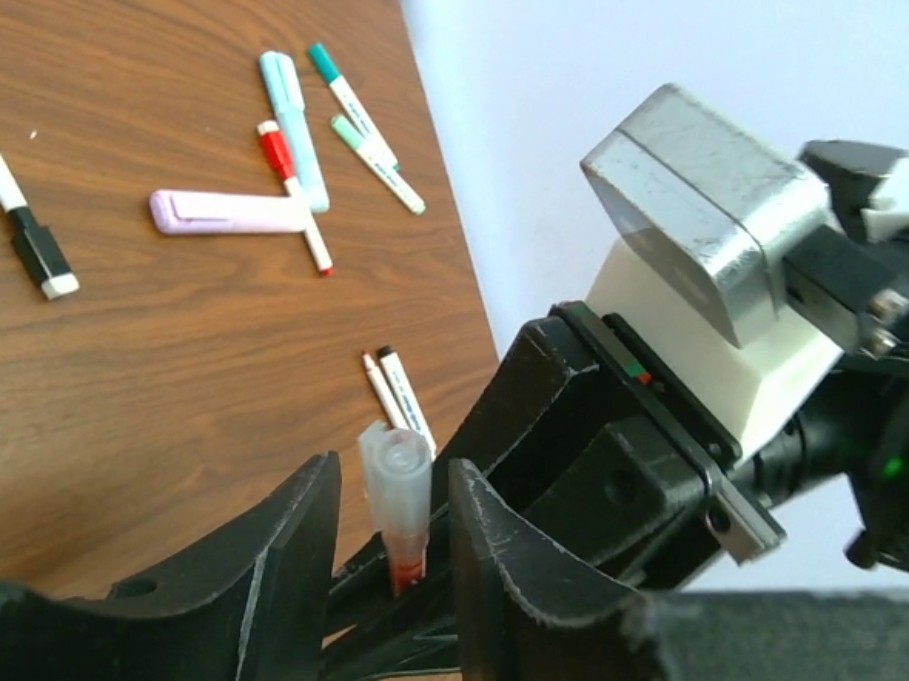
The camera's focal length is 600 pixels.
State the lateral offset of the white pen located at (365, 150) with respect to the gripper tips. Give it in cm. Left: 4 cm
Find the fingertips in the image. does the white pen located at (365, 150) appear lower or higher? Higher
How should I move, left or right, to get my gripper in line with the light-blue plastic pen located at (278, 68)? Left
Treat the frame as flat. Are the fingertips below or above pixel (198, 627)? Above
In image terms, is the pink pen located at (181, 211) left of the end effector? Yes
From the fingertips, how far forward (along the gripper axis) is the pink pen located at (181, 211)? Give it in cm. About 20 cm
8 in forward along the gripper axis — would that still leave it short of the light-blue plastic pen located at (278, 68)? Yes
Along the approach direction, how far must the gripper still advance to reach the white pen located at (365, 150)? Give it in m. About 0.41 m
